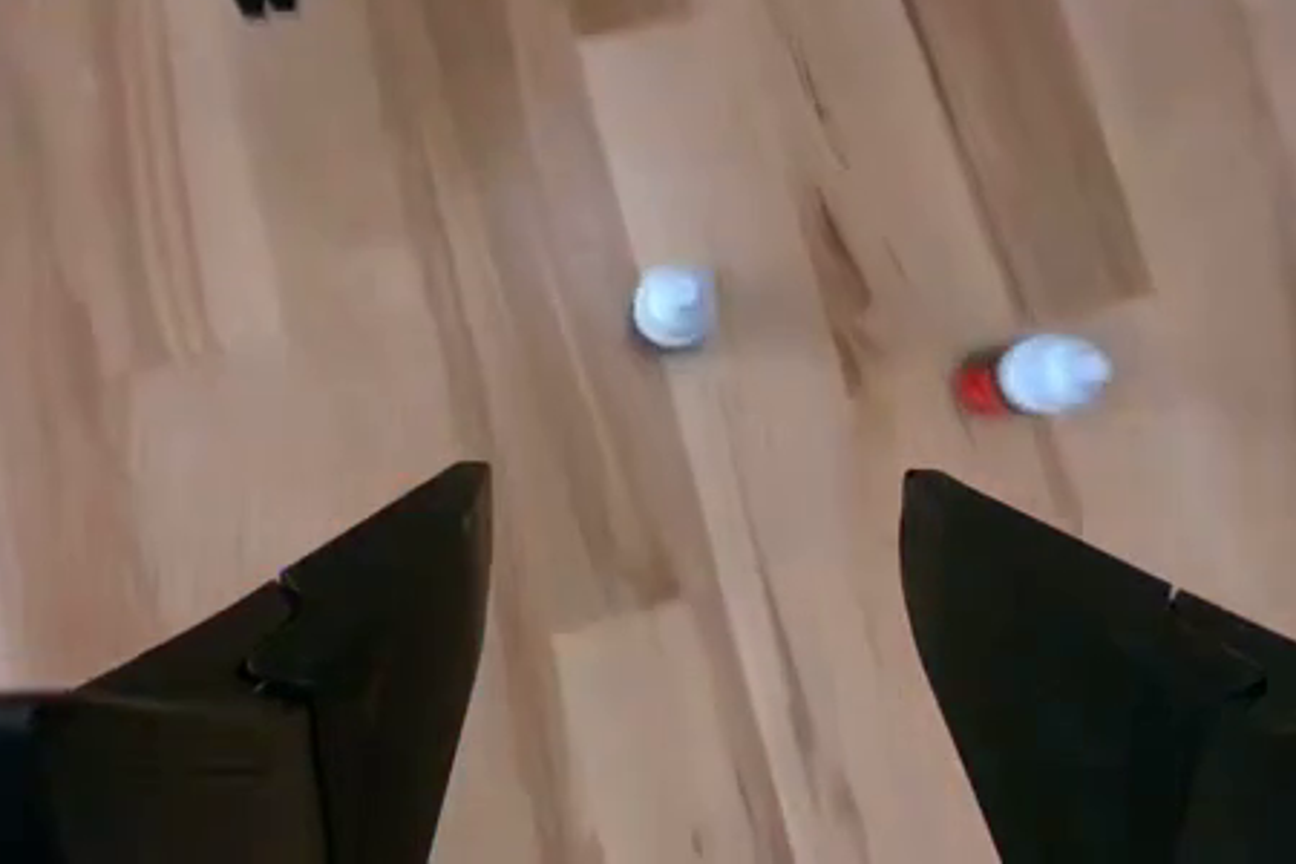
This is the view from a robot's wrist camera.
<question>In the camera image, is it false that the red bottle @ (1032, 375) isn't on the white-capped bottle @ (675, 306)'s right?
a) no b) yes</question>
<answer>b</answer>
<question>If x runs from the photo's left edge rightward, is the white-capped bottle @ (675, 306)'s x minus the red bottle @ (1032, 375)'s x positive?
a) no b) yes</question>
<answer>a</answer>
